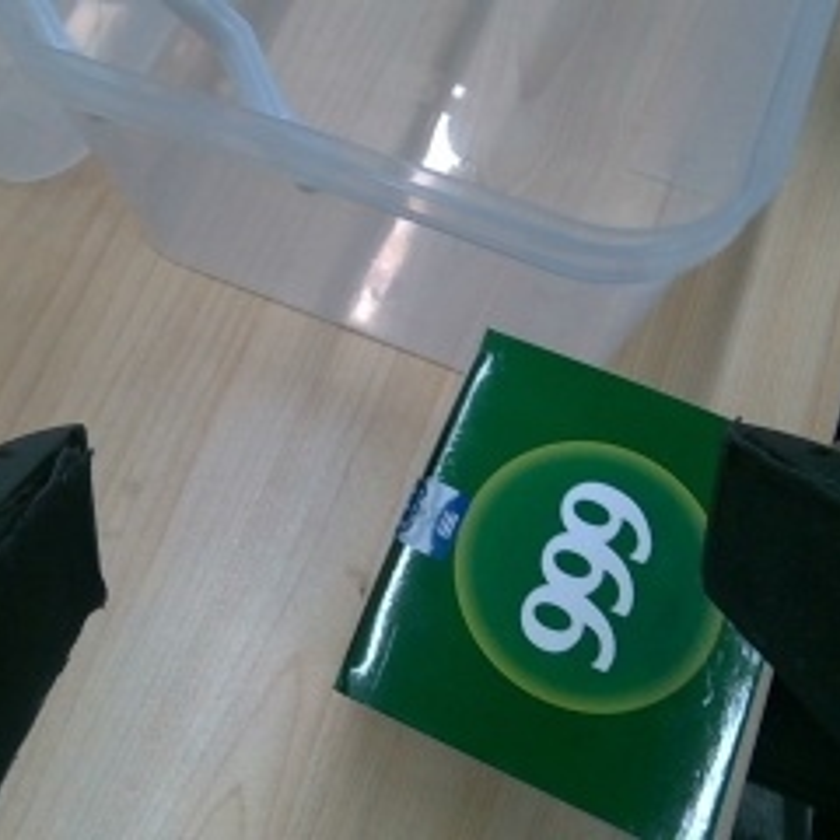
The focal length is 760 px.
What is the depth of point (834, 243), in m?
0.26
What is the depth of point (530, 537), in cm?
15.7
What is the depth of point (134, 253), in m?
0.27
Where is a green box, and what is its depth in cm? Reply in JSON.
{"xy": [547, 649], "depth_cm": 15.1}
